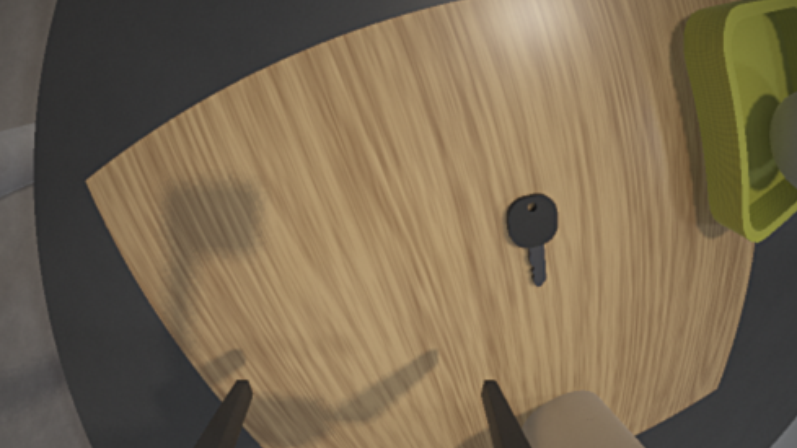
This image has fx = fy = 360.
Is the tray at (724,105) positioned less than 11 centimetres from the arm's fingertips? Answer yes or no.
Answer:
No.
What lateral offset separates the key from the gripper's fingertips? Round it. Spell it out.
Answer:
Right seven centimetres.
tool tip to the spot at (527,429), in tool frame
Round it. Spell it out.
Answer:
Right nine centimetres; down seven centimetres; forward three centimetres.
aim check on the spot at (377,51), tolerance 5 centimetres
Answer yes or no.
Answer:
No.
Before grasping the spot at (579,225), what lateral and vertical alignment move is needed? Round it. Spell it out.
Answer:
Right nine centimetres; up five centimetres.
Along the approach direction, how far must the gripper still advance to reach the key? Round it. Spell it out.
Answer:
Three centimetres.
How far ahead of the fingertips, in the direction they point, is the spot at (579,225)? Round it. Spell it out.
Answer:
Four centimetres.
